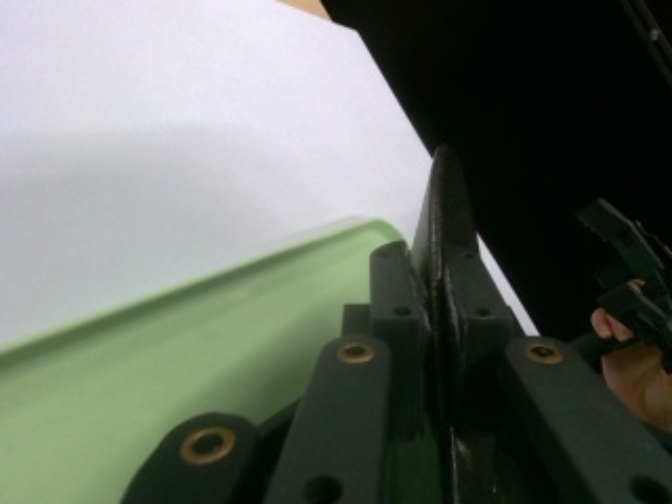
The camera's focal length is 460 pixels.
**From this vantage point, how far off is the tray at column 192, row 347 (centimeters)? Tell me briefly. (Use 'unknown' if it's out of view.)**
Around 20.3 cm.

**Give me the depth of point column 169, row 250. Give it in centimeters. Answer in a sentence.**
It's roughly 22.2 cm from the lens.

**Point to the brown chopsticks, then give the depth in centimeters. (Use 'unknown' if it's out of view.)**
unknown

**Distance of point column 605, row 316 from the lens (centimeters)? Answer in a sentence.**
That's 39.7 cm.

